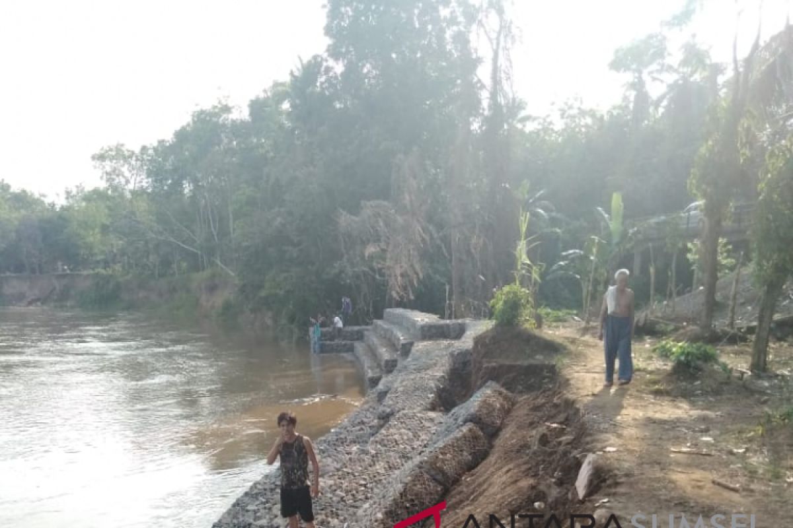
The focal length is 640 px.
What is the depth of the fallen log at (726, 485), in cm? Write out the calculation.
Edge pixels: (711, 481), (741, 490)
Physical size ≈ 19.7 cm
Size in the image = √((741 - 711)² + (490 - 481)²) = 31 px
Distance from the camera = focal length × physical size / size in the image = 640 × 19.7 / 31 = 406.7 cm
